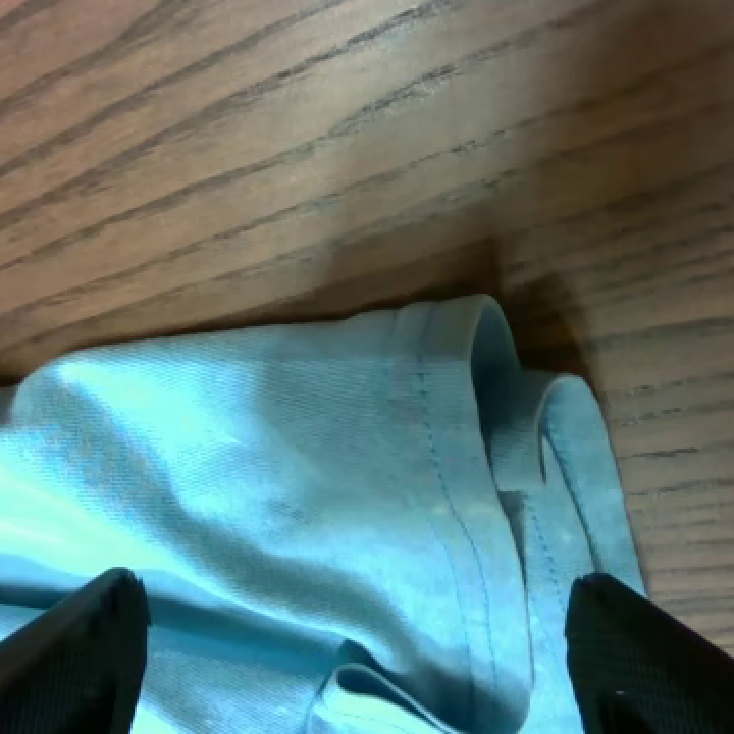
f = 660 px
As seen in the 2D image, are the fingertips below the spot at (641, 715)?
No.
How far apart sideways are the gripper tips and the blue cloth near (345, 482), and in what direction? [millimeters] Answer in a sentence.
Centering the tool tip on the blue cloth near (345, 482) calls for a sideways translation of 2 millimeters left.
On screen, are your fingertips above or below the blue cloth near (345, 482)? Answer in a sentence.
In the picture, the fingertips are below the blue cloth near (345, 482).
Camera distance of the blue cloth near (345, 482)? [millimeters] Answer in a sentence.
The depth of the blue cloth near (345, 482) is 132 millimeters.
